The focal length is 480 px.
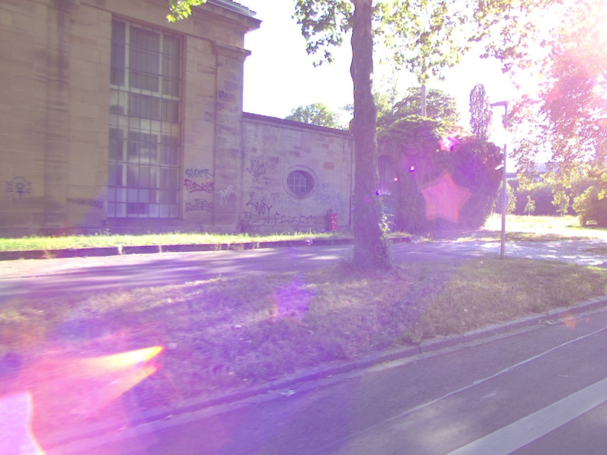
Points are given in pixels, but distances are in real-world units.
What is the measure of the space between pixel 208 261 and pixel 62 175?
19.6ft

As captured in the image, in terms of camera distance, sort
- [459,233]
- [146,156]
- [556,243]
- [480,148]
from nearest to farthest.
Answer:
[146,156]
[556,243]
[459,233]
[480,148]

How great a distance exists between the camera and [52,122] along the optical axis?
14.2 m

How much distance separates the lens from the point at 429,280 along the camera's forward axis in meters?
8.55

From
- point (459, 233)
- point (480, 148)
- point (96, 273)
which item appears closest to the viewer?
point (96, 273)

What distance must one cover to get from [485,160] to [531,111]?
1010 centimetres

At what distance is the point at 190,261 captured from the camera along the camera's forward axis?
1144 cm

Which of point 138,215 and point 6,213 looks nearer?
point 6,213

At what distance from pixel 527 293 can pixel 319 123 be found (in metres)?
13.8

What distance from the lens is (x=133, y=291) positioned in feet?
24.8

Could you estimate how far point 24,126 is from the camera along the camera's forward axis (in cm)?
1360

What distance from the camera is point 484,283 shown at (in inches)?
339

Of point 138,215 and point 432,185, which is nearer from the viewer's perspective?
point 138,215

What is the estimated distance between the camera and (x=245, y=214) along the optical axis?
1861 cm

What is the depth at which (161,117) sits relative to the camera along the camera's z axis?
17.0 meters

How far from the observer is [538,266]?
36.8 feet

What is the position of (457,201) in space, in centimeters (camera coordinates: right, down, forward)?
(913, -151, 2749)

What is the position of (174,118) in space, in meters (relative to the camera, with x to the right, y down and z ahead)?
(-4.50, -3.72, 17.07)

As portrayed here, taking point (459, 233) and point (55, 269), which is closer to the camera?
point (55, 269)

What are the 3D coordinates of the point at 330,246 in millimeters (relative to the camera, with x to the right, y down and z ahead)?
(935, 596, 16034)

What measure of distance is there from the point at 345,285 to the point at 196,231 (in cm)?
1027

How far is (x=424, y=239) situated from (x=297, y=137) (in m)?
6.76

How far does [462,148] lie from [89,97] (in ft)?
62.4
